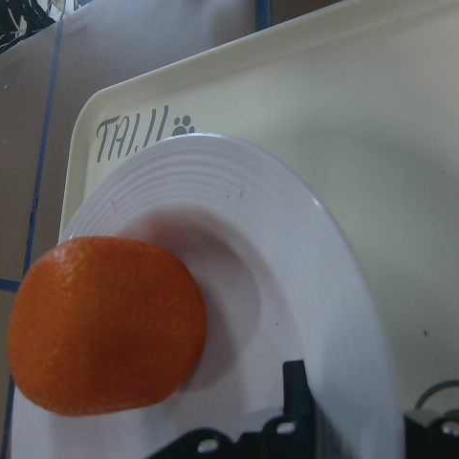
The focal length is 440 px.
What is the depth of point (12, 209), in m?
0.403
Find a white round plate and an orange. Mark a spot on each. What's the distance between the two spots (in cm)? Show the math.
White round plate: pixel (269, 257), depth ≈ 14.0 cm
Orange: pixel (107, 329), depth ≈ 15.9 cm
Difference across the image ≈ 6.4 cm
Depth difference = 15.9 - 14.0 = 1.9 cm
Distance = sqrt(difference across the image^2 + depth difference^2) = sqrt(6.4^2 + 1.9^2) = 6.7 cm
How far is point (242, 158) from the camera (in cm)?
15.0
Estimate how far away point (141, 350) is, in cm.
16.5
